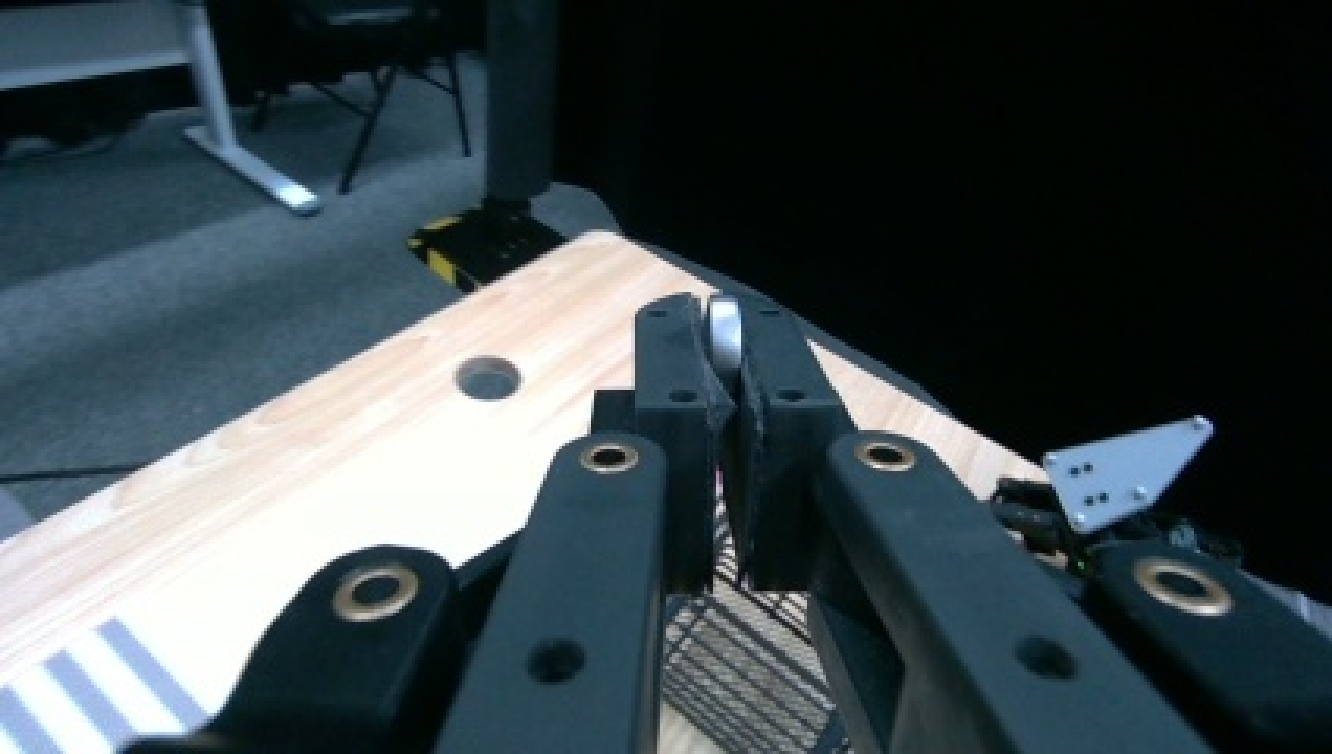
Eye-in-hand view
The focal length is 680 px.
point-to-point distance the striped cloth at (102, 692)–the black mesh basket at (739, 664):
32.1 centimeters.
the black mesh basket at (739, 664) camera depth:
39.3 centimeters.
